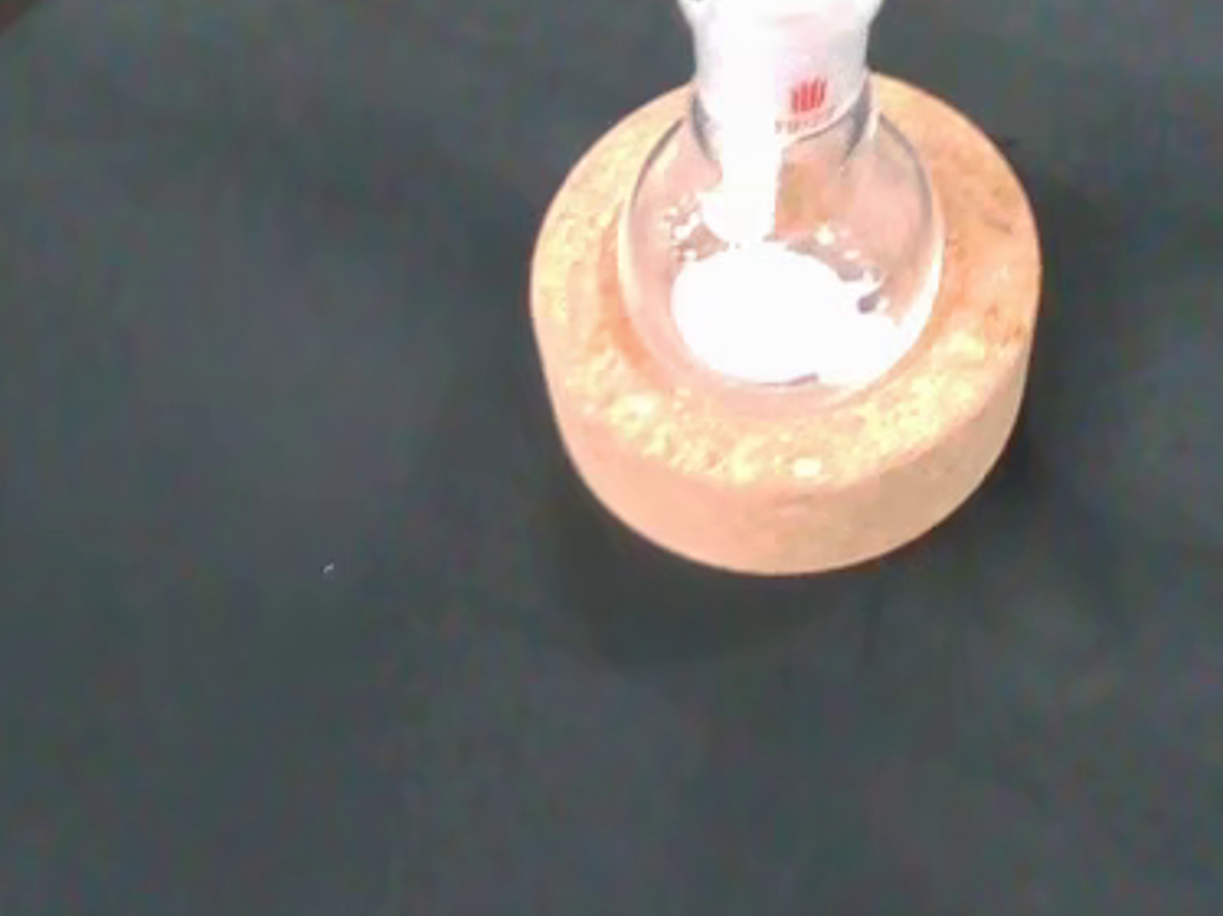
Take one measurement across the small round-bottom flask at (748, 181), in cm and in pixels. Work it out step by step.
True size ≈ 4.4 cm
Edge pixels: (637, 178), (931, 188)
Apparent size = sqrt((931 - 637)^2 + (188 - 178)^2) = 294 px
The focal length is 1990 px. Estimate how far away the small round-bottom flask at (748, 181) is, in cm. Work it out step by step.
Distance from the camera = focal length * true size / apparent size = 1990 * 4.4 / 294 = 29.8 cm
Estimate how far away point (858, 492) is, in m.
0.297
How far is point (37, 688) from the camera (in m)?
0.325
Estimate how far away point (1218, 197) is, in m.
0.341
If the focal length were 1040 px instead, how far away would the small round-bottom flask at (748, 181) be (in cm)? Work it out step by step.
Distance from the camera = focal length * true size / apparent size = 1040 * 4.4 / 294 = 15.6 cm
